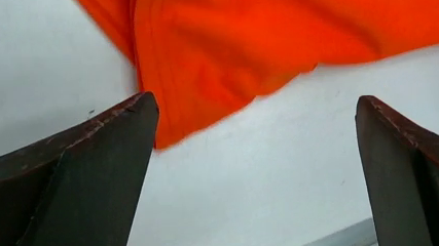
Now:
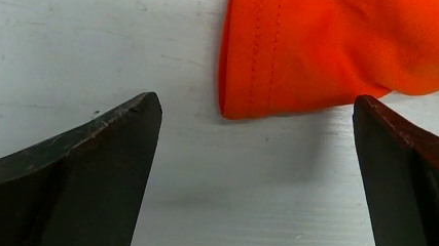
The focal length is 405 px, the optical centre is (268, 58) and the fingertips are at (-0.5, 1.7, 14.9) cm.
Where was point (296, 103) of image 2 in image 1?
[199, 125]
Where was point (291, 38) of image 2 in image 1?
[184, 85]
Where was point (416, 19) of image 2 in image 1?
[257, 51]
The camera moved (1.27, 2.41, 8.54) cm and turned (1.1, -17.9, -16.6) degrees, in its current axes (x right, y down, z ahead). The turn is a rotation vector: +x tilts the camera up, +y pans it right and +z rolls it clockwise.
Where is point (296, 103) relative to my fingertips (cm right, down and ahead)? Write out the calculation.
In image 1: (199, 125)
Lens distortion: small
With the camera's turn undone = (199, 125) rotated by (-1.1, 17.9, 16.6) degrees = (307, 128)
Parallax in y = 128 - 103 = 25 px
Pixels from centre = 128 - 58 = 70 px
Depth = (focal length * move down - pixels from centre * move ahead) / parallax = (405 * 2.41 - 70 * 8.54) / 25 = (976.05 - 597.8) / 25 = 378.25 / 25 = 15.1 cm
Right of the camera = (x - centre x) * depth / focal length = (296 - 268) * 15.1 / 405 = 1.0 cm
Down from the camera = (y - centre y) * depth / focal length = (103 - 58) * 15.1 / 405 = 1.7 cm
Offset = (right, down, depth) - fingertips = (1.0, 1.7, 15.1) - (-0.5, 1.7, 14.9) = (1.5, 0.0, 0.2) cm
Is that point where the fingertips would close? yes
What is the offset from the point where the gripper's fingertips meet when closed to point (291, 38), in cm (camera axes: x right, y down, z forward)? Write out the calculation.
In image 1: (184, 85)
Lens distortion: small
With the camera's turn undone = (184, 85) rotated by (-1.1, 17.9, 16.6) degrees = (305, 86)
Parallax in y = 86 - 38 = 48 px
Pixels from centre = 86 - 58 = 28 px
Depth = (focal length * move down - pixels from centre * move ahead) / parallax = (405 * 2.41 - 28 * 8.54) / 48 = (976.05 - 239.12) / 48 = 736.93 / 48 = 15.4 cm
Right of the camera = (x - centre x) * depth / focal length = (291 - 268) * 15.4 / 405 = 0.9 cm
Down from the camera = (y - centre y) * depth / focal length = (38 - 58) * 15.4 / 405 = -0.8 cm
Offset = (right, down, depth) - fingertips = (0.9, -0.8, 15.4) - (-0.5, 1.7, 14.9) = (1.4, -2.5, 0.5) cm
Is that point where the fingertips would close? no
